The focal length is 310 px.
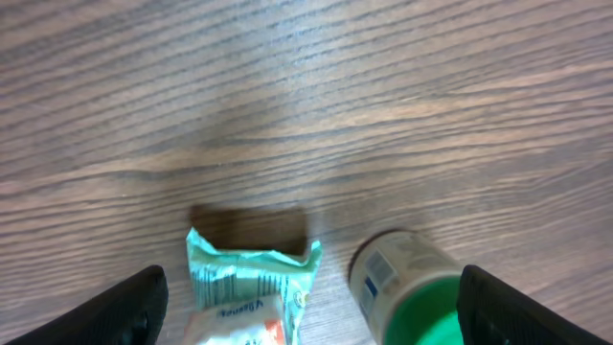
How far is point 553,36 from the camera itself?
0.659 feet

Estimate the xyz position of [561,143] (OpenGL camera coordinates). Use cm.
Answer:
(18.1, 2.2, -21.9)

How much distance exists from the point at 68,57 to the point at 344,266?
0.670ft

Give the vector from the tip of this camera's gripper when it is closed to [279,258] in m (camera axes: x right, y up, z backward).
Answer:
(-0.015, -0.014, -0.081)

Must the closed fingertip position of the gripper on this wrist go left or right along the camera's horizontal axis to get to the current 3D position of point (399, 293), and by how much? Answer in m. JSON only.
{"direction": "right", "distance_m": 0.048}

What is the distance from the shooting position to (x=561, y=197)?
230mm

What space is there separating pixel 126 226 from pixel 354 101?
15.8 cm

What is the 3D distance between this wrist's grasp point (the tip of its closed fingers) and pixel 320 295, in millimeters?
132

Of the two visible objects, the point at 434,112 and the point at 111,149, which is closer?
the point at 111,149

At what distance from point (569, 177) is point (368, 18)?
189 mm

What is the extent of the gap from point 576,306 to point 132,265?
341mm

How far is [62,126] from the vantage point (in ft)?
0.556

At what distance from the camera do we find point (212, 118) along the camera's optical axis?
180 mm

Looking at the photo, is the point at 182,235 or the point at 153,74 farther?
the point at 182,235

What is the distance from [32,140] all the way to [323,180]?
165mm

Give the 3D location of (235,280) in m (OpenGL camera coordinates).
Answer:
(-0.040, -0.060, -0.173)

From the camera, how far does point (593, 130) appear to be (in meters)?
0.221

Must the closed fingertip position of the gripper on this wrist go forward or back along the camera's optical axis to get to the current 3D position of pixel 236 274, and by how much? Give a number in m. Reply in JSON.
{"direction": "forward", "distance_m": 0.077}

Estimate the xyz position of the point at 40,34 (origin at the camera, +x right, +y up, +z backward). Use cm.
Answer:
(-13.8, 7.2, -15.9)

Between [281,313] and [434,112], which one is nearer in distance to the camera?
[281,313]

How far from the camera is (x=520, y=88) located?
0.674 feet

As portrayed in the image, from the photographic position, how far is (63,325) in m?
0.061

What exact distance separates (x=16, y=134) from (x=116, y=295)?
0.507ft

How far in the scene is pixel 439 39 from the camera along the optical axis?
0.190 meters

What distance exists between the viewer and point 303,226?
203 mm
